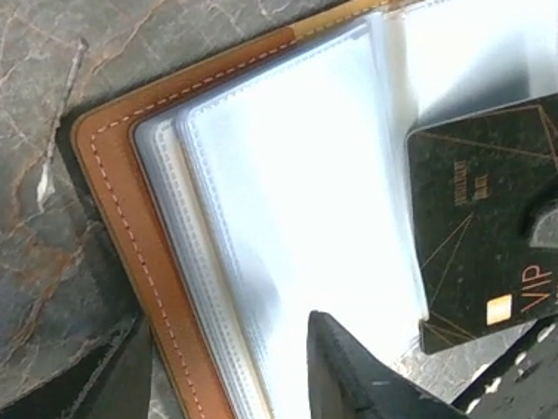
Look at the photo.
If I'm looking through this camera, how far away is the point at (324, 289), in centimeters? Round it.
17 cm from the camera.

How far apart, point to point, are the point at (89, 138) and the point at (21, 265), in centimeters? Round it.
About 3 cm, straight-line.

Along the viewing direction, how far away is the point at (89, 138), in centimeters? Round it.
Roughly 13 cm.

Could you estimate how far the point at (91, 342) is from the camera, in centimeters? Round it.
About 14 cm.

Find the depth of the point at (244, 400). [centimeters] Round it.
Depth: 16 cm.

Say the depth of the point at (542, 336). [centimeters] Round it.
I'd say 26 cm.

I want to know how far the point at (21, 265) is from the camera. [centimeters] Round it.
Looks like 13 cm.

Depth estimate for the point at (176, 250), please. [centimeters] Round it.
14 cm.

